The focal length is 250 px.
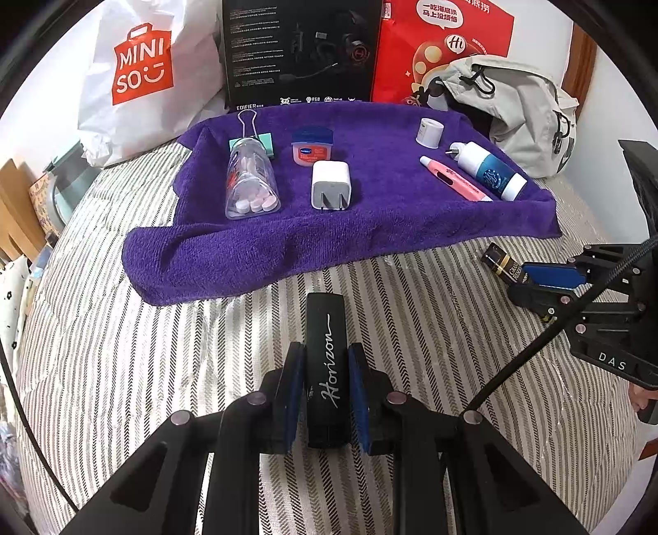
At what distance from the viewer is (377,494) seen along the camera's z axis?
0.087 metres

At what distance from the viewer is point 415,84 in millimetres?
262

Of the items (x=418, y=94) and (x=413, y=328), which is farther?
(x=418, y=94)

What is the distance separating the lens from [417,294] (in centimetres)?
14.9

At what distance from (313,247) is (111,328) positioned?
0.489 feet

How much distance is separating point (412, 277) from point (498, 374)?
0.083m

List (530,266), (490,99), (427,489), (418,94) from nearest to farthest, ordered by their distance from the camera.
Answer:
1. (427,489)
2. (530,266)
3. (490,99)
4. (418,94)

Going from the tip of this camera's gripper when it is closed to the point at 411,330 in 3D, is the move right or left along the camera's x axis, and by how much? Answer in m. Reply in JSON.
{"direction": "right", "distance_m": 0.049}

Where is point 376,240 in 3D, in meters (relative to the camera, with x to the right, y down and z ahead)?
(0.030, -0.026, 0.145)

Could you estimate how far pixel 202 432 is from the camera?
0.065 metres

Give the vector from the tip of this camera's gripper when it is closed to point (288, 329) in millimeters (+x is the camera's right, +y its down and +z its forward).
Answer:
(-19, -11, 3)

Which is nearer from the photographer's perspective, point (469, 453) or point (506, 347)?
point (469, 453)

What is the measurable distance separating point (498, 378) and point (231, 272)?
0.535 feet

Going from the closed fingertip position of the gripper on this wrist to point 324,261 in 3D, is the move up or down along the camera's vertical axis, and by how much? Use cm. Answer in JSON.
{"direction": "up", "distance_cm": 4.9}

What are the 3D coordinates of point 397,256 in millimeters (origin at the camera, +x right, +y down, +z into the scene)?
(48, -19, 163)

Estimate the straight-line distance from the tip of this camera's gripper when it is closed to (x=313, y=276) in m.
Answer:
0.046

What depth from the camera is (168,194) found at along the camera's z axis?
0.199 metres

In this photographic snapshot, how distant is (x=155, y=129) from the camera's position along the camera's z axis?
22.5 centimetres

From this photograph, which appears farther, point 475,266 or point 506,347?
point 475,266

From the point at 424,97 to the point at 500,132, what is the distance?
0.408 ft

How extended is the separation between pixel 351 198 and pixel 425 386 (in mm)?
143

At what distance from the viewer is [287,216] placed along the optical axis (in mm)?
173

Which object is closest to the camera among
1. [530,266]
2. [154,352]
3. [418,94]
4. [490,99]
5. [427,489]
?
[427,489]

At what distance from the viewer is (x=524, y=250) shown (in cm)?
17.7

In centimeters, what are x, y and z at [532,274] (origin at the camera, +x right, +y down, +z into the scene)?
(16.3, -0.8, 14.9)

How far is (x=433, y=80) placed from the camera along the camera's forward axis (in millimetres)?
252

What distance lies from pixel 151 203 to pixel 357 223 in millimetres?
202
